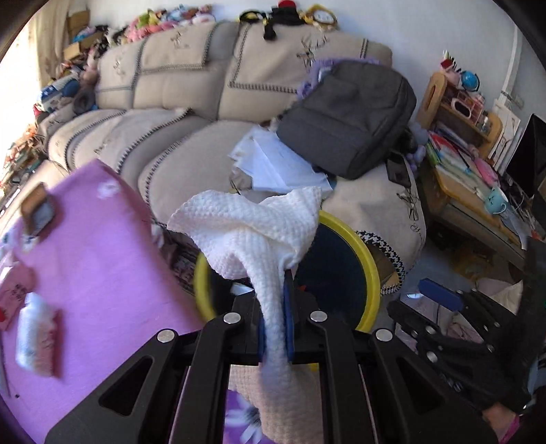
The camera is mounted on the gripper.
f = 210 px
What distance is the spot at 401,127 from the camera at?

0.481 m

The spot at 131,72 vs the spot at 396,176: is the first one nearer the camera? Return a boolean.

false

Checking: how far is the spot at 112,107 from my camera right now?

1.118 m

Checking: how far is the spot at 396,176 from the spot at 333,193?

0.195 m

